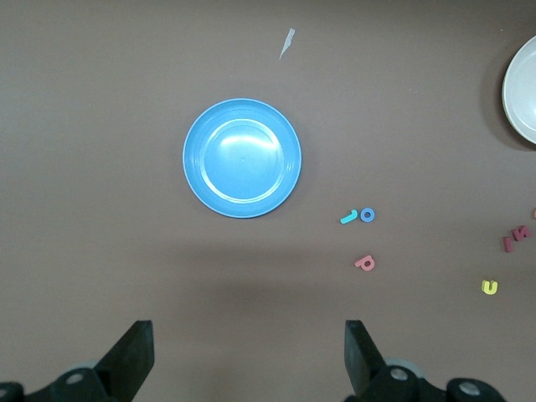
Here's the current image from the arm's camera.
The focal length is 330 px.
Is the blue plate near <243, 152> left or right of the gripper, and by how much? Left 3.7 cm
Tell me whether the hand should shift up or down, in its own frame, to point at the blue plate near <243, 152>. Up
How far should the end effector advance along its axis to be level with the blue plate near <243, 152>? Approximately 40.4 cm
